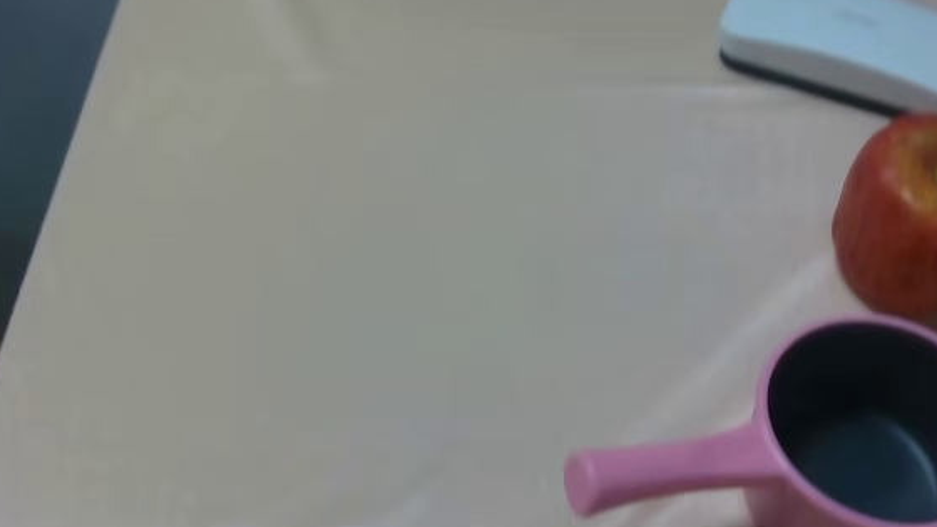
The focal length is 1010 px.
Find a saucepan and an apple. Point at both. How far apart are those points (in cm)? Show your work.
Saucepan: at (880, 454), depth ~ 39.6 cm
Apple: at (922, 214), depth ~ 39.6 cm
Gap in the image plane ~ 9.4 cm
Depth gap = 39.6 - 39.6 = 0.0 cm
Total distance = sqrt(gap in the image plane**2 + depth gap**2) = sqrt(9.4**2 + 0.0**2) = 9.4 cm
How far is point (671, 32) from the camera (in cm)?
55.1
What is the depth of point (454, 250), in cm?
46.2
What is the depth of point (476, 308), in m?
0.44
